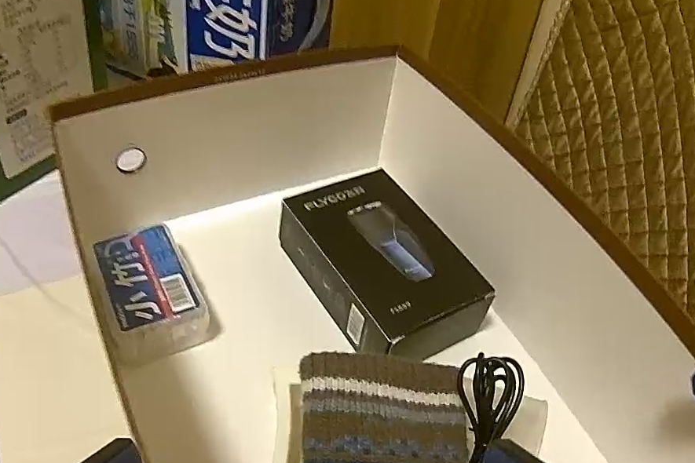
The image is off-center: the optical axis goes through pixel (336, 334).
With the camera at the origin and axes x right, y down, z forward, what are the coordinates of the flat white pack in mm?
120, 62, 310

